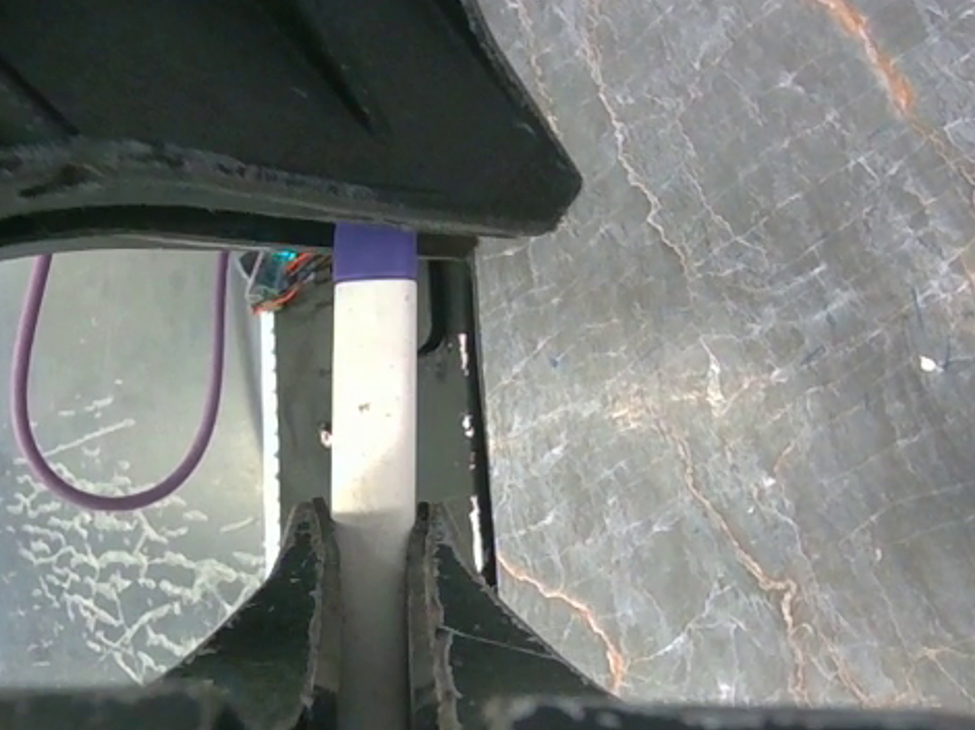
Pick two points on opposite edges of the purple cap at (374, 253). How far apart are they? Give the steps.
Real size ≈ 1.2 cm
Edge pixels: (335, 253), (415, 253)
Size in pixels = 415 − 335 = 80 px
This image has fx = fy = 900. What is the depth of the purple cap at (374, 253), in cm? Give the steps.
Depth = focal length × real size ÷ size in pixels = 900 × 1.2 ÷ 80 = 13.5 cm
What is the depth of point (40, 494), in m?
0.59
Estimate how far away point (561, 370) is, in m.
0.35
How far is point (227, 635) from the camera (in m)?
0.09
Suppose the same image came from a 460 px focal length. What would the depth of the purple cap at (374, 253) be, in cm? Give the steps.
Depth = focal length × real size ÷ size in pixels = 460 × 1.2 ÷ 80 = 6.9 cm
